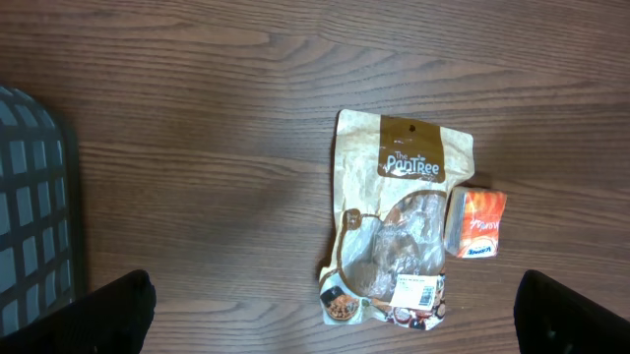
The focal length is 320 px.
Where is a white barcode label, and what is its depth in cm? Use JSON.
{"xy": [414, 291], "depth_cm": 33.6}
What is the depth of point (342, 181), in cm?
32.7
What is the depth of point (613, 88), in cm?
36.6
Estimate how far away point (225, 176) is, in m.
0.329
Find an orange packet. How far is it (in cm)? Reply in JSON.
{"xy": [477, 205], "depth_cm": 33.3}
